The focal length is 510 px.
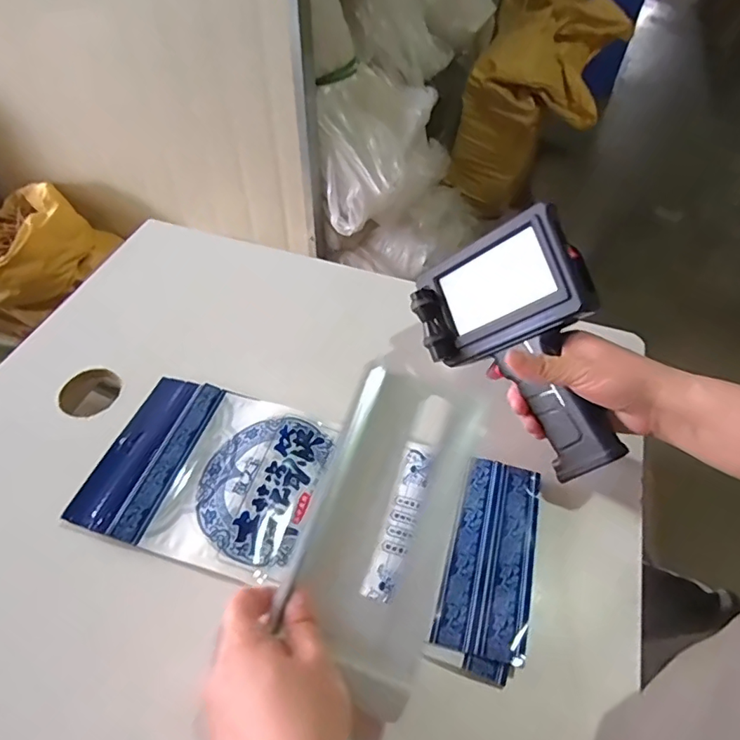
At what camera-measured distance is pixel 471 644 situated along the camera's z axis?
344 millimetres

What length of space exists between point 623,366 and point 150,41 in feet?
3.68

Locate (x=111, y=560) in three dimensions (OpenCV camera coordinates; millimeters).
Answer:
(-201, 148, 396)

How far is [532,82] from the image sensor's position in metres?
1.46

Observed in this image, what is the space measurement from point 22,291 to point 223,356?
1020mm

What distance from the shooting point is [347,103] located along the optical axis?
1120 mm

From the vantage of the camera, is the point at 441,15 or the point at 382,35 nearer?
the point at 382,35

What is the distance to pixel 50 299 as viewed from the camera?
1.28 m

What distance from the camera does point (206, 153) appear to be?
3.849ft

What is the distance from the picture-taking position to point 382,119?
1142 millimetres

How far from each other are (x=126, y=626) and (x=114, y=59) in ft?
3.77

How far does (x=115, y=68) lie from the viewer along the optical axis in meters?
1.08

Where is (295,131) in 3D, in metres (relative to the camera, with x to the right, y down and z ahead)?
(-0.151, -0.486, 1.037)

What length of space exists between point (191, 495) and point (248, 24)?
2.985ft

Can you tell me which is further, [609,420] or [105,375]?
[105,375]

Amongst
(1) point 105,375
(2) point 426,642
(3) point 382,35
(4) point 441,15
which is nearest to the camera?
(2) point 426,642

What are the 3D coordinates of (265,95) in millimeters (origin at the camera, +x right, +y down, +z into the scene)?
(-209, -552, 1020)

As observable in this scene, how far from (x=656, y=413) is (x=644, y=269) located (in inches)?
60.94

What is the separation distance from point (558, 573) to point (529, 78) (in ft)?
4.89

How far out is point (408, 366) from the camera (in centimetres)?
50.3

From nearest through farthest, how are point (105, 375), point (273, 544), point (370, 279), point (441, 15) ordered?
point (273, 544) → point (105, 375) → point (370, 279) → point (441, 15)

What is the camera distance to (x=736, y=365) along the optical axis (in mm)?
1567

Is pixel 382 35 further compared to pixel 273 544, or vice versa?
pixel 382 35
